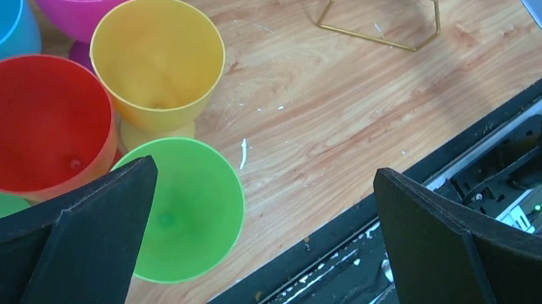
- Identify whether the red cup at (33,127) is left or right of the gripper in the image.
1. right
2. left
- 2
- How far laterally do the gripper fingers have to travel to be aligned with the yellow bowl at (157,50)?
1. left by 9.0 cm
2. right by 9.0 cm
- 1
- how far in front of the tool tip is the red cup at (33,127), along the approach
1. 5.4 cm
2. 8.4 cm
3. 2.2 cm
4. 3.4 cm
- 2
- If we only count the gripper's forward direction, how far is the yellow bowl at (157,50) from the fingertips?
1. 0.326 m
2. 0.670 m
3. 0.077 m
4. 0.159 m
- 4
